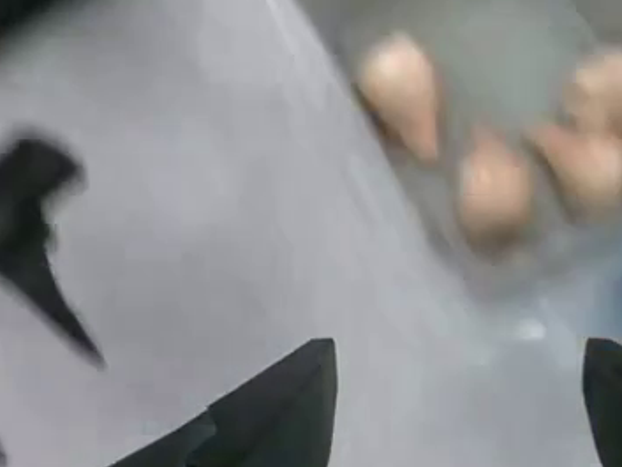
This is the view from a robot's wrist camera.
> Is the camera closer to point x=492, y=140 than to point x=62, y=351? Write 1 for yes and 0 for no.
1
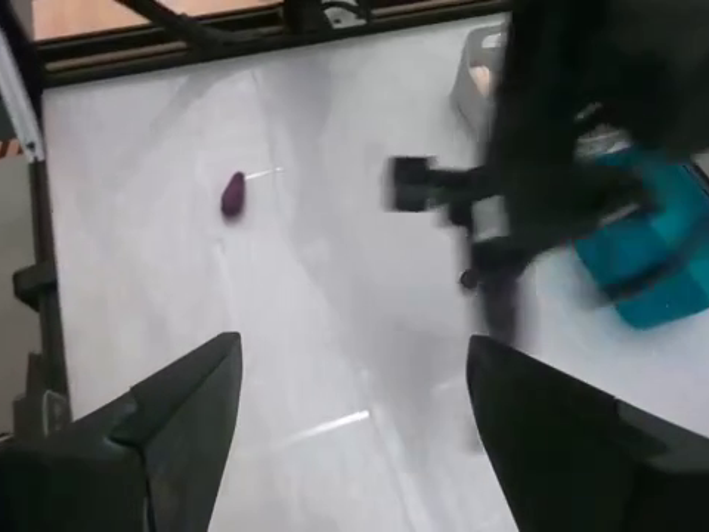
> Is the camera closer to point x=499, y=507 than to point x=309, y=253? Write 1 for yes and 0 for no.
1
